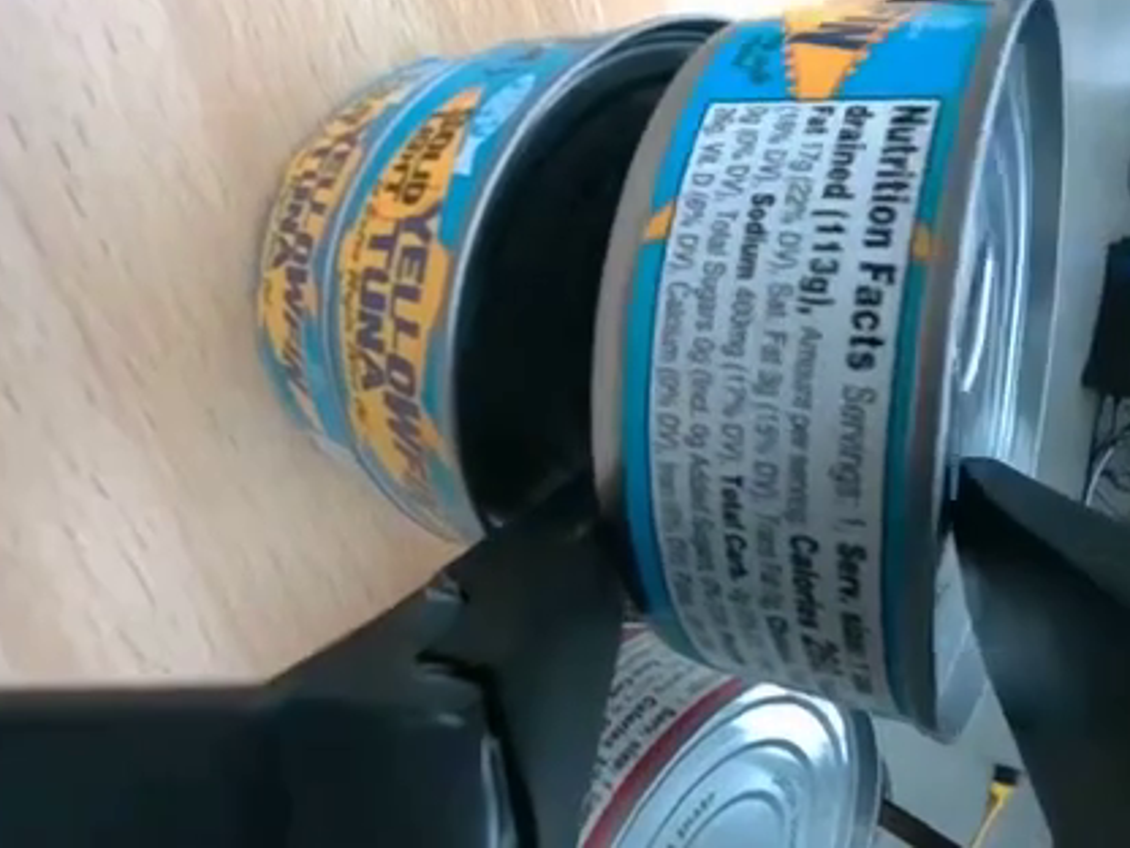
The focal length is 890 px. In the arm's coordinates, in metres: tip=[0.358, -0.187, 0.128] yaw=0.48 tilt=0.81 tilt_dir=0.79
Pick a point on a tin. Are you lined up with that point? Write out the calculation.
Tin: at (827, 281)
Spot straight below the gripper: (421, 404)
Offset right in the picture ≈ -0.013 m (measured in the arm's xy plane; from this camera angle, the point appears right of the landing spot)
Offset up in the picture ≈ 0.028 m
Picture right, in the arm's axes = (cos(yaw), sin(yaw)) = (cos(0.48), sin(0.48)) = (0.887, 0.462)
Picture up, in the arm's axes = (-sin(yaw), cos(yaw)) = (-0.462, 0.887)
Move = offset right × picture right + offset up × picture up = -0.013 × (0.887, 0.462) + 0.028 × (-0.462, 0.887) = (-0.024, 0.019) m
New position = tip + move = (0.358, -0.187) + (-0.024, 0.019) = (0.334, -0.168) m
Length of the move = √((-0.024)² + 0.019²) = 0.031 m
Lined up (within 0.02 m)? 0.031 ≥ 0.02, so no
